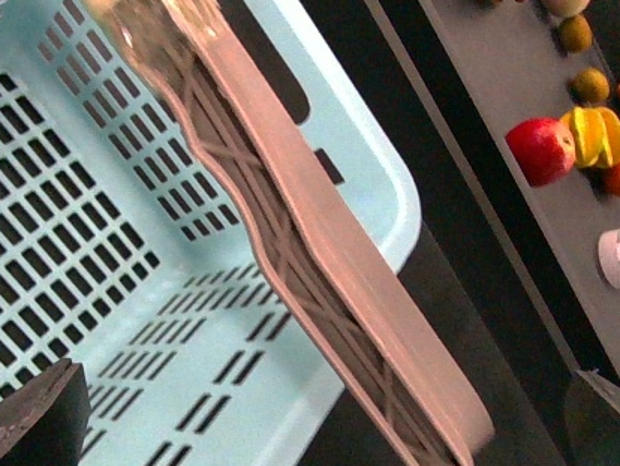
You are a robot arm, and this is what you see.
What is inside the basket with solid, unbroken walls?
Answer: The basket's walls aren't solid; they are full of openings in a grid pattern.
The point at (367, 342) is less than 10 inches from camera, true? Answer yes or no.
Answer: Yes
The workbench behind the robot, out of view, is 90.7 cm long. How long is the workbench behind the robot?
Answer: 90.7 cm
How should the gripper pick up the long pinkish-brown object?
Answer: Close the fingers gently across its narrow width near the middle, so that it stays balanced and isn't crushed.
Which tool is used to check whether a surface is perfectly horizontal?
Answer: A spirit level
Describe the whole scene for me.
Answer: A pale blue plastic basket with slotted sides fills the left of the view, with a long pinkish-brown object with a wavy edge crossing in front of it. At the upper right, a grey surface holds small, colourful, fruit-like items in red, yellow and orange. Dark gripper fingers show at the bottom corners.
